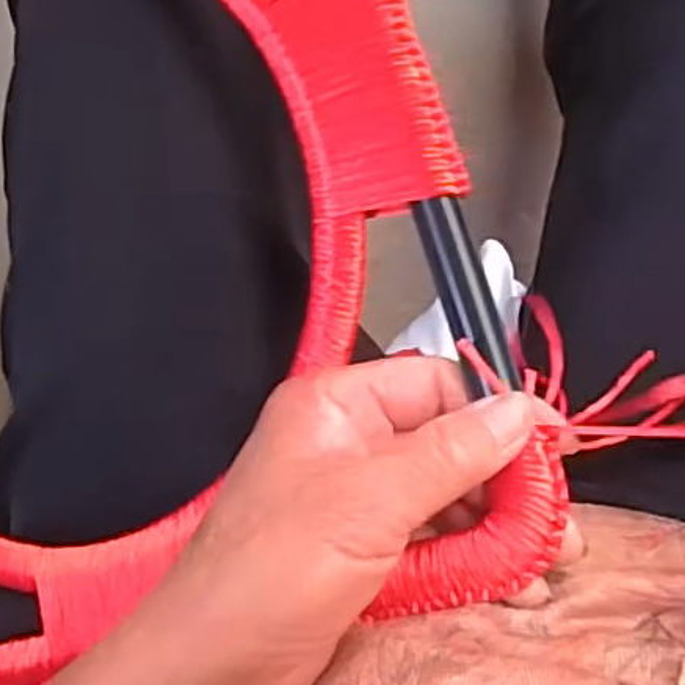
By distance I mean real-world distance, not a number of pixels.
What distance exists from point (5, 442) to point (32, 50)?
16.1 cm

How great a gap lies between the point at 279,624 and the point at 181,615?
0.03 m

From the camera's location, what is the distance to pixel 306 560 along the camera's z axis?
228mm

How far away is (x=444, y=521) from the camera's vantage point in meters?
0.28

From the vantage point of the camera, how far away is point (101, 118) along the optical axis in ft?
1.11

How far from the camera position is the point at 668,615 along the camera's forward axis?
0.26m

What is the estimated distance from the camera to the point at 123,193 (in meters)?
0.34

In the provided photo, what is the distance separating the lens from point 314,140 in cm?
29.5

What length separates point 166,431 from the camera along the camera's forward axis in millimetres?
372

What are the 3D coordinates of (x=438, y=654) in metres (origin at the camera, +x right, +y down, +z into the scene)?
(0.025, 0.085, 0.239)

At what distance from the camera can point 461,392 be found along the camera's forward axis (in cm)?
27.4

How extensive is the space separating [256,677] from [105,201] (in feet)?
0.62

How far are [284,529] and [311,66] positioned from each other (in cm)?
15.7

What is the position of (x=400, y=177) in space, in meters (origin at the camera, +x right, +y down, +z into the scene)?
(0.018, -0.053, 0.286)

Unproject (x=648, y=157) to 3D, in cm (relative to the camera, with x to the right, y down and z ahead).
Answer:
(15.0, -9.2, 44.3)

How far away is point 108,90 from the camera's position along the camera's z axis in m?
0.34
